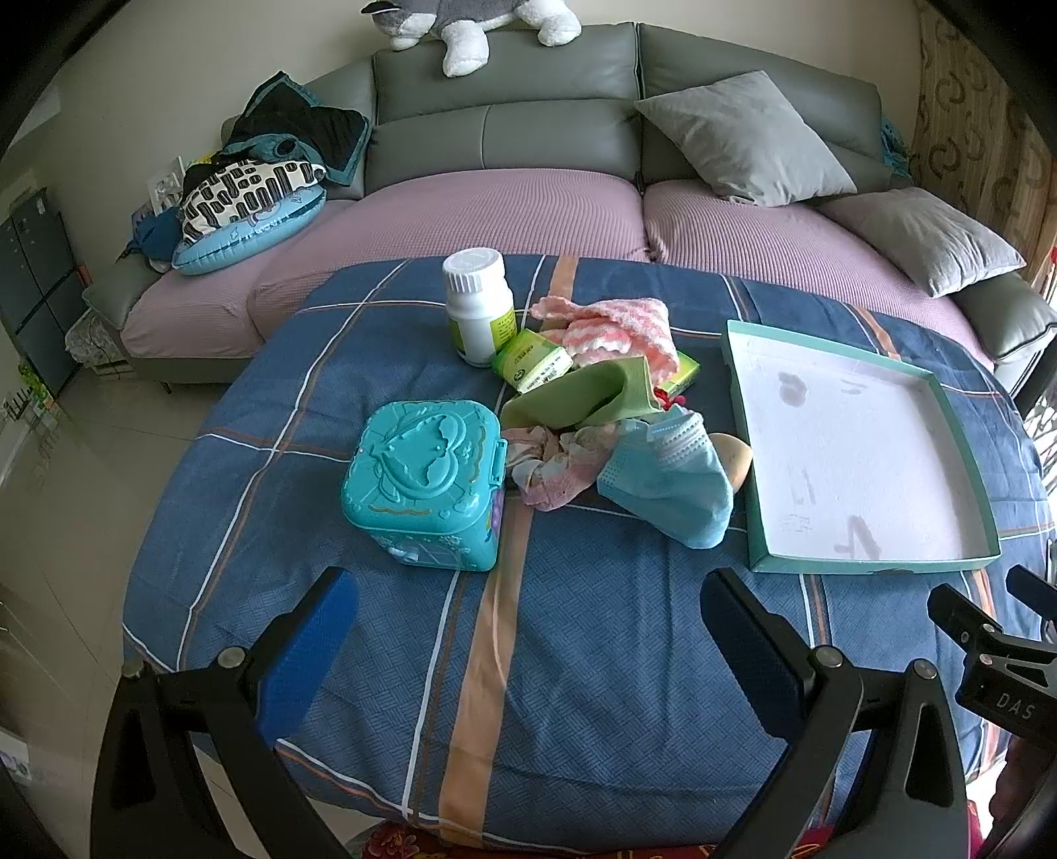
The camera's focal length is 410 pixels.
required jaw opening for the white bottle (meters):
0.056
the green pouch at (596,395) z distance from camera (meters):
0.238
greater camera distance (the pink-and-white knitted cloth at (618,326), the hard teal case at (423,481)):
pink-and-white knitted cloth
